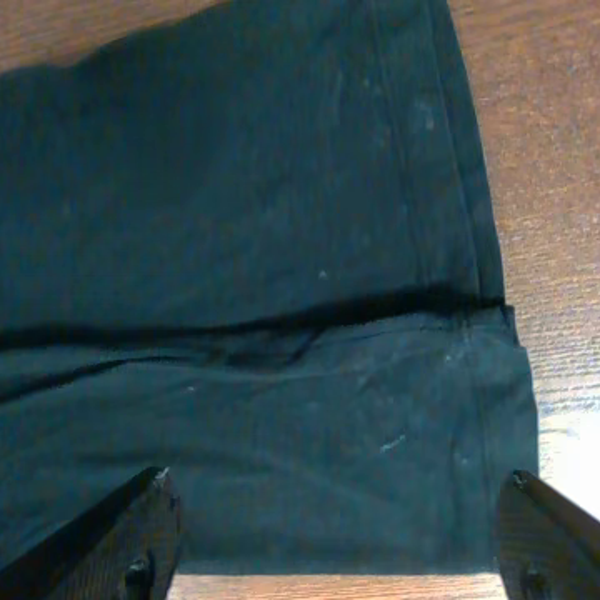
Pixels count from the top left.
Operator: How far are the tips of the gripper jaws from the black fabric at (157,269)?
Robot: 18.2 cm.
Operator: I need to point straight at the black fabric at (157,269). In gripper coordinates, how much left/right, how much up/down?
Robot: Left 8.3 cm and down 2.0 cm.
